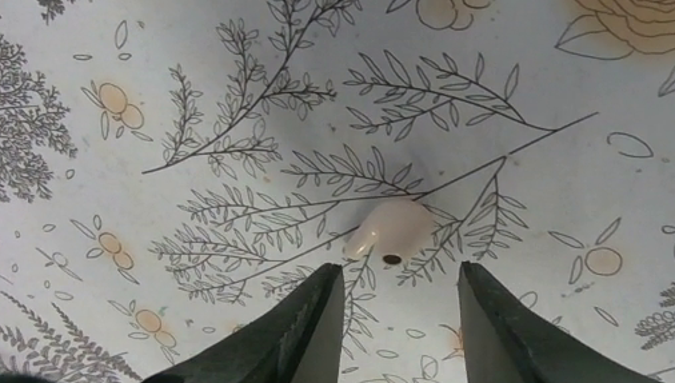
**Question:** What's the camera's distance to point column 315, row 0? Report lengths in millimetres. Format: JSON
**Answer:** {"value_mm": 141}

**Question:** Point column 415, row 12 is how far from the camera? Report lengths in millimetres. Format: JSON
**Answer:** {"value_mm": 133}

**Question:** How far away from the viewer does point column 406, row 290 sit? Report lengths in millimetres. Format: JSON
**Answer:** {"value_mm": 175}

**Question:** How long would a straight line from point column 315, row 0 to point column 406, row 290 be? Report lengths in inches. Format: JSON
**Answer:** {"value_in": 3.4}

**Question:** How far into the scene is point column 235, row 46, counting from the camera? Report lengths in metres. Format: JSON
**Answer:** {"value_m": 0.157}

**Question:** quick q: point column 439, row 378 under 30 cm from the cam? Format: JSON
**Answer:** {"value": true}

